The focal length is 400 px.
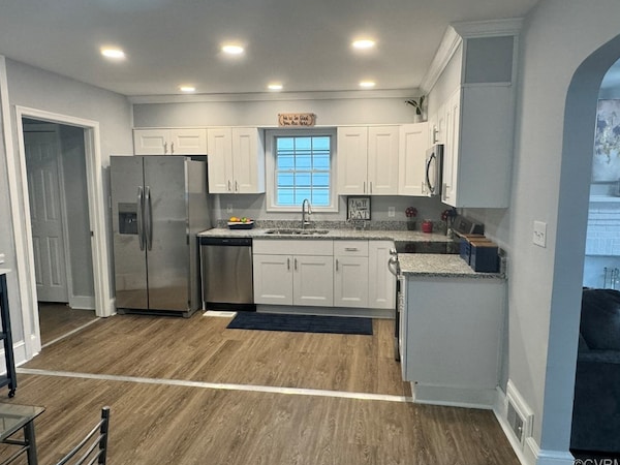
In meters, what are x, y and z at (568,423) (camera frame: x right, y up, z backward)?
(1.29, -0.95, -1.97)

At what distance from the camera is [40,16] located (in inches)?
93.2

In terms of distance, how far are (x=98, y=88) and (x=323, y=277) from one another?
3177mm

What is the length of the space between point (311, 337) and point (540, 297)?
2.31 meters

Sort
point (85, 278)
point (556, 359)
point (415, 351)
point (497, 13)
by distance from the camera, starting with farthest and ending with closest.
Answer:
point (85, 278) → point (415, 351) → point (497, 13) → point (556, 359)

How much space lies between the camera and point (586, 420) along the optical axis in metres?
2.12

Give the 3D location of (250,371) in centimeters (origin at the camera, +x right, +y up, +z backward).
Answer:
(-48, -112, -321)

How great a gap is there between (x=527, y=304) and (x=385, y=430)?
113 cm

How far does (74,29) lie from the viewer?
8.50 feet

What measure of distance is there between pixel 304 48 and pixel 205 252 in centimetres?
255

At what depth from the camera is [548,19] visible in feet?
6.64

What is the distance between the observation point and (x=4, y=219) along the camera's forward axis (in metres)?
3.21

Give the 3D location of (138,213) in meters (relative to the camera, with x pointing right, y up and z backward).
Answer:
(-1.86, 0.21, -4.35)

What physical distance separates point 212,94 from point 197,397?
342 cm

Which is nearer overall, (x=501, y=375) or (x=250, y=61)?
(x=501, y=375)

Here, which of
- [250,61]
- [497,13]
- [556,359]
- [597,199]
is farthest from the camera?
[597,199]

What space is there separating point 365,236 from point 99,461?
339 centimetres

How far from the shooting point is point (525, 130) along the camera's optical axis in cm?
231

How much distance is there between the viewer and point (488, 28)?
2.42 m

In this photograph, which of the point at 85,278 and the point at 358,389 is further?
the point at 85,278

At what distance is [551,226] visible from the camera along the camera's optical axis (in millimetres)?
1922

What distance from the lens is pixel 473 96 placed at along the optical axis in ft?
8.28

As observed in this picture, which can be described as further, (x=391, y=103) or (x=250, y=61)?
(x=391, y=103)
